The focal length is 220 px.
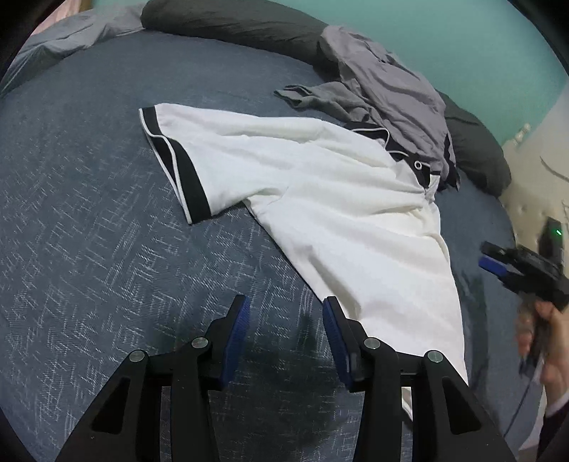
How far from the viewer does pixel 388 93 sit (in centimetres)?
40.7

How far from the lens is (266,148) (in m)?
0.192

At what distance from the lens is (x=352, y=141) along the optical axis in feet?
0.788

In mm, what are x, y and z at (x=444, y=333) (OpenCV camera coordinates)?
(169, 105, 166)

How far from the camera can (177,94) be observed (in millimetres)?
230

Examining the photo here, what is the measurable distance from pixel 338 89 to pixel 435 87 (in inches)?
27.85

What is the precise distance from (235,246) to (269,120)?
134 mm

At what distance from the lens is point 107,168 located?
0.443ft

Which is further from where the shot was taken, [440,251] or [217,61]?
[217,61]

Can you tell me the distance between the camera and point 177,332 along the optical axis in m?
0.103

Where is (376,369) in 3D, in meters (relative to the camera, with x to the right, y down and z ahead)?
(0.032, 0.047, 0.059)

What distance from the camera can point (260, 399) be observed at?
10.1 centimetres

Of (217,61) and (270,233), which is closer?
(270,233)

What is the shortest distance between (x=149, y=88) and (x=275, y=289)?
31.7cm

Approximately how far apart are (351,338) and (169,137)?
0.650 ft

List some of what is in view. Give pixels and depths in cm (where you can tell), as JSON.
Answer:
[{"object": "bed", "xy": [87, 249]}, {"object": "black-banded sleeve", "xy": [184, 167], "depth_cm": 15.0}, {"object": "white shirt", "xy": [320, 199], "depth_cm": 19.0}]

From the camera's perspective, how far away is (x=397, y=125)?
0.426m

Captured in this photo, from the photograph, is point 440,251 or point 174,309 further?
point 440,251
